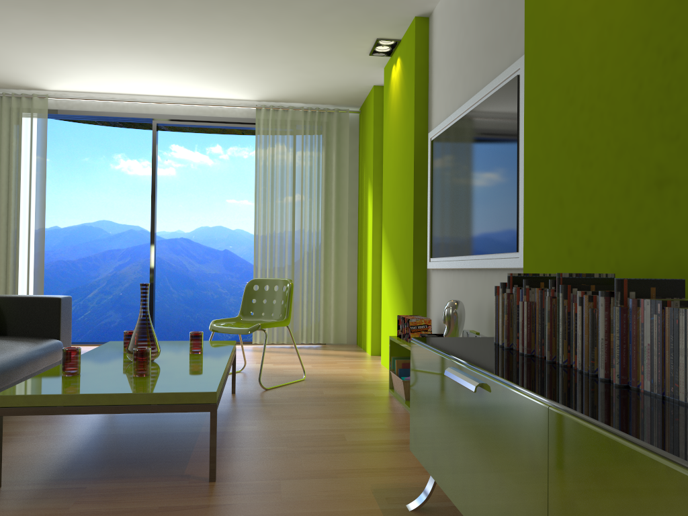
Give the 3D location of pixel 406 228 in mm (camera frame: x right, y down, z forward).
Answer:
(464, -216, 4396)

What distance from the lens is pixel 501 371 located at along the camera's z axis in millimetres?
1445

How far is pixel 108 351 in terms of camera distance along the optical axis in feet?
11.2

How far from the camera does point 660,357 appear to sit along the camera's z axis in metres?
1.16

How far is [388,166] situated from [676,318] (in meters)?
4.08

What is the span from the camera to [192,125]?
651 cm

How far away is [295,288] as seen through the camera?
6.44 meters

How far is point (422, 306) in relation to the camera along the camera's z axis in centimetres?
420

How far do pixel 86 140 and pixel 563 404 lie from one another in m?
12.4

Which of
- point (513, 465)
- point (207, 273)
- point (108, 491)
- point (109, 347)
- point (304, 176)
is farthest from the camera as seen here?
point (207, 273)

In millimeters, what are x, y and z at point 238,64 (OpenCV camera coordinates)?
(-938, -1713, 5284)

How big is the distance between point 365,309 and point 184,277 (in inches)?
286

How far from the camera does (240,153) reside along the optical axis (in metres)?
12.7

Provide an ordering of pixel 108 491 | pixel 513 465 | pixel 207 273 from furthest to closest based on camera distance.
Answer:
pixel 207 273
pixel 108 491
pixel 513 465

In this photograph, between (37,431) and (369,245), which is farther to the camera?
(369,245)

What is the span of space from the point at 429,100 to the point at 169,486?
3054 millimetres

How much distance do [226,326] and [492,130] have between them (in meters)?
2.36

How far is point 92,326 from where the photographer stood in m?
11.8

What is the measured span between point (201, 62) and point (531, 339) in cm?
439

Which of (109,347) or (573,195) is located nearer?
(573,195)

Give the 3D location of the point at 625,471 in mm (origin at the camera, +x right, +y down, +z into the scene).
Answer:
(415, 315, 878)

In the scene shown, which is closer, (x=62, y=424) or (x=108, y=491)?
(x=108, y=491)

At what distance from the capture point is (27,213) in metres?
6.12
